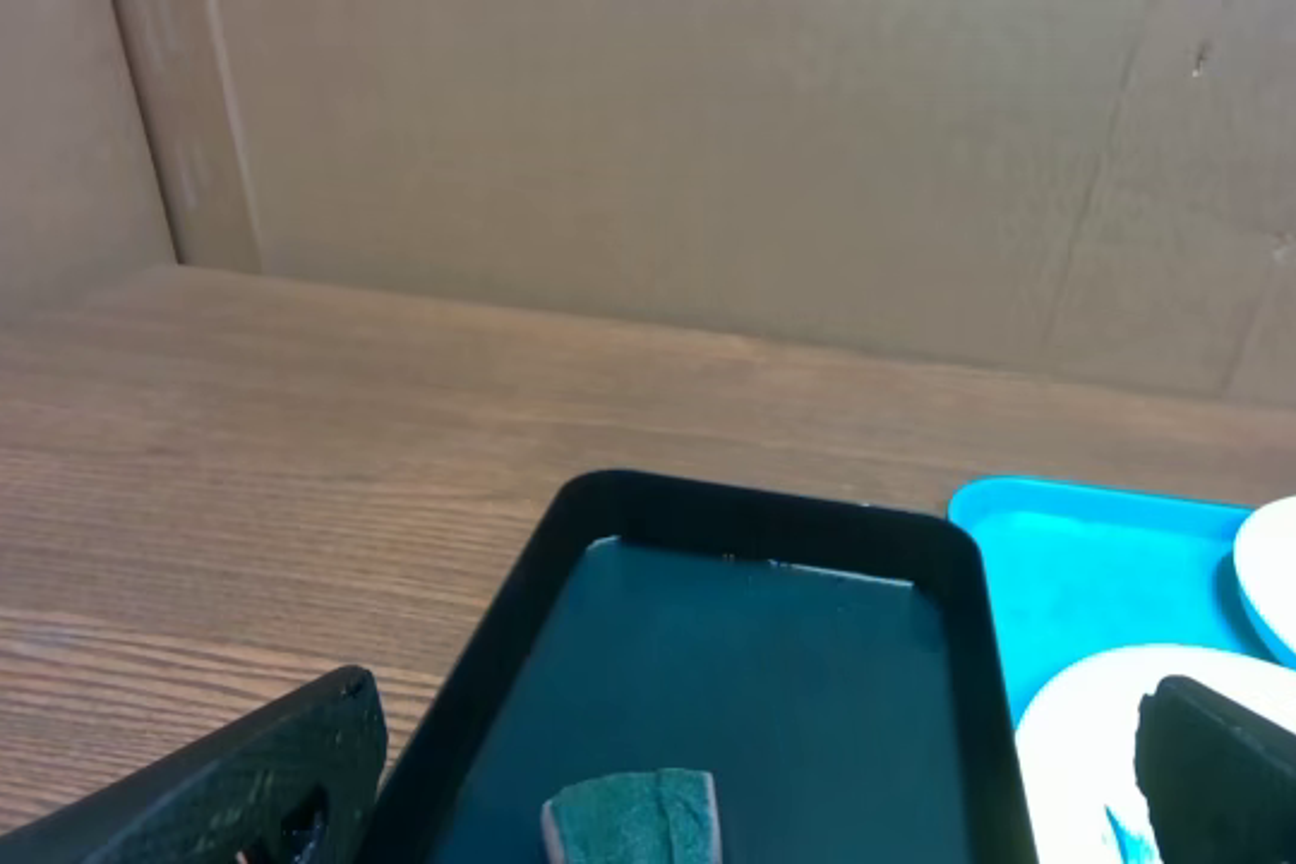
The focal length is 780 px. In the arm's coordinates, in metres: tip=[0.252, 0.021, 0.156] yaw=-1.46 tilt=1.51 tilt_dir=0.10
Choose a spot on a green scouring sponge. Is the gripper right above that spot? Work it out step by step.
Green scouring sponge: pixel (625, 817)
Going straight down, the gripper lands: below the picture
Gap right in the picture ≈ -0.025 m
Gap up in the picture ≈ 0.076 m
Picture right, in the arm's axes = (cos(yaw), sin(yaw)) = (cos(-1.46), sin(-1.46)) = (0.111, -0.994)
Picture up, in the arm's axes = (-sin(yaw), cos(yaw)) = (0.994, 0.111)
Move = gap right × picture right + gap up × picture up = -0.025 × (0.111, -0.994) + 0.076 × (0.994, 0.111) = (0.073, 0.033) m
Target = tip + move = (0.252, 0.021) + (0.073, 0.033) = (0.325, 0.054) m
Distance to move = √(0.073² + 0.033²) = 0.080 m
Lined up (within 0.02 m)? 0.080 ≥ 0.02, so no
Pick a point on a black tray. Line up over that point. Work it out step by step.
Black tray: pixel (738, 634)
Going straight down, the gripper lands: below the picture
Gap right in the picture ≈ 0.007 m
Gap up in the picture ≈ 0.181 m
Picture right, in the arm's axes = (cos(yaw), sin(yaw)) = (cos(-1.46), sin(-1.46)) = (0.111, -0.994)
Picture up, in the arm's axes = (-sin(yaw), cos(yaw)) = (0.994, 0.111)
Move = gap right × picture right + gap up × picture up = 0.007 × (0.111, -0.994) + 0.181 × (0.994, 0.111) = (0.181, 0.013) m
Target = tip + move = (0.252, 0.021) + (0.181, 0.013) = (0.433, 0.034) m
Distance to move = √(0.181² + 0.013²) = 0.181 m
Lined up before the move (within 0.02 m)? 0.181 ≥ 0.02, so no
